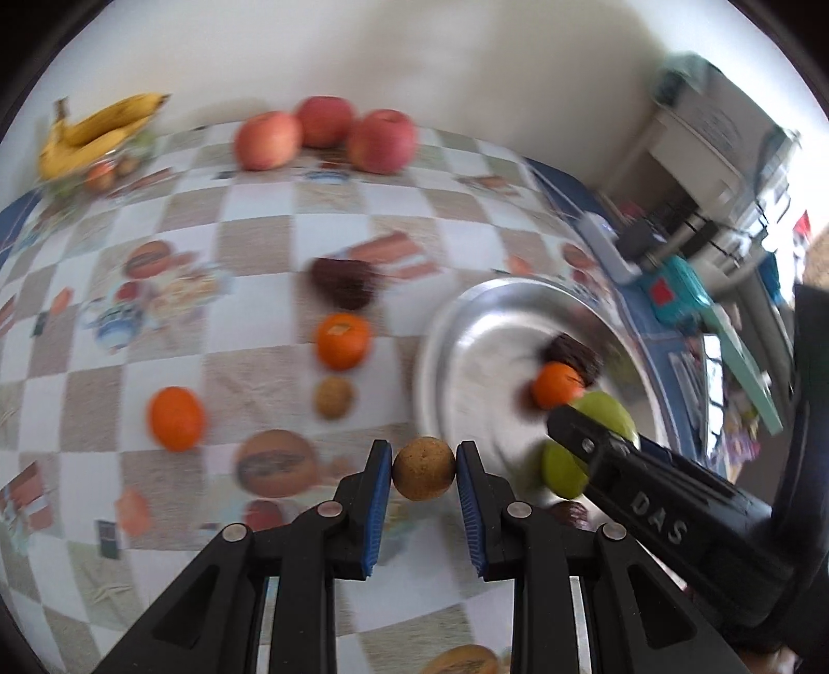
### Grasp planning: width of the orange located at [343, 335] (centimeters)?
Roughly 3.2 centimeters.

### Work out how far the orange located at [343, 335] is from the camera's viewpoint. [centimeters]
Its depth is about 17.8 centimeters.

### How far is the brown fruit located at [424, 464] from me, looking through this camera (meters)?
I'd say 0.111 meters.

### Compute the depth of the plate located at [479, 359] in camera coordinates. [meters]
0.234 meters or so.

